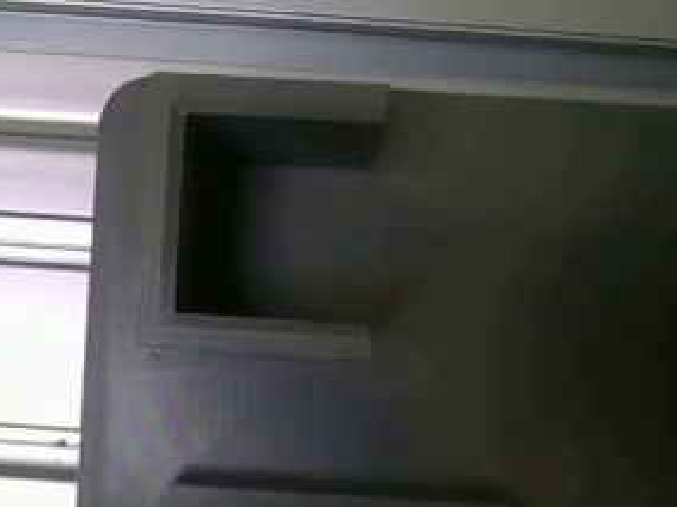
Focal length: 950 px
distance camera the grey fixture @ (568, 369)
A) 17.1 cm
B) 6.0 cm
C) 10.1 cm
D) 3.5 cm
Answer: A)
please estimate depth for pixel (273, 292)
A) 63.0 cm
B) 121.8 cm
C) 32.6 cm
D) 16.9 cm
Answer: D)
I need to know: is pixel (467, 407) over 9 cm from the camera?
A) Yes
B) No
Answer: A)
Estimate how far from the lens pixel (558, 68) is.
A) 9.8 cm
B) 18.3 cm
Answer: B)
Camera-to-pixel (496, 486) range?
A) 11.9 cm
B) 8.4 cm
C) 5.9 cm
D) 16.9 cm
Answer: D)
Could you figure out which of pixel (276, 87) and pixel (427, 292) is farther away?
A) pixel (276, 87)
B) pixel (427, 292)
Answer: B)
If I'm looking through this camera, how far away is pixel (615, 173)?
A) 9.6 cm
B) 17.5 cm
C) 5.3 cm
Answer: B)
